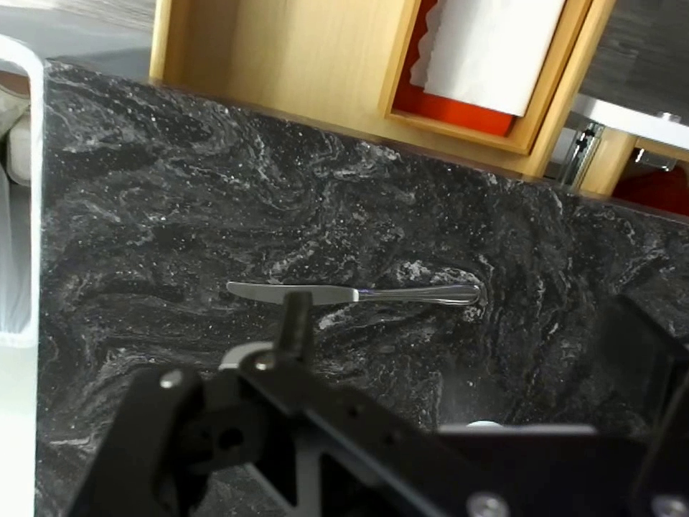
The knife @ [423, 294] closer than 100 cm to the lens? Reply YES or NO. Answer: YES.
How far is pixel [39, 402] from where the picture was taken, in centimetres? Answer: 52.0 cm.
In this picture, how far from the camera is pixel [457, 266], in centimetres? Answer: 47.2 cm.
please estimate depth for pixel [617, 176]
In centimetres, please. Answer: 51.7 cm.
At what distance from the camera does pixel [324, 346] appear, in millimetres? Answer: 503 mm.
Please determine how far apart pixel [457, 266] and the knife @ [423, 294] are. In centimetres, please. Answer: 4.0 cm.
